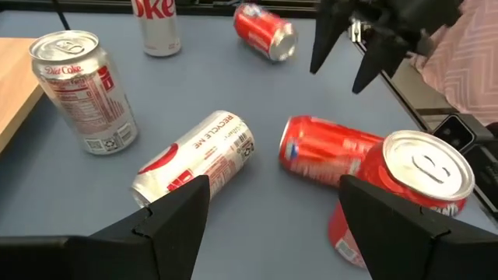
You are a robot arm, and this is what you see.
What's the distance between the silver-and-red can @ <75, 71> and the slim can @ <324, 147>? Roughly is fine. Spell it out.
two hundred thirty-three millimetres

Say which is more distant from the camera: the slim can @ <324, 147> or the silver-red can @ <154, 12>.
the silver-red can

Could you tell me the width of the silver-and-red can @ <75, 71>? Roughly is fine. Spell it out.
sixty-one millimetres

What's the depth of the silver-and-red can @ <75, 71> in this frame? Roughly is fine. Spell it out.
two hundred twelve millimetres

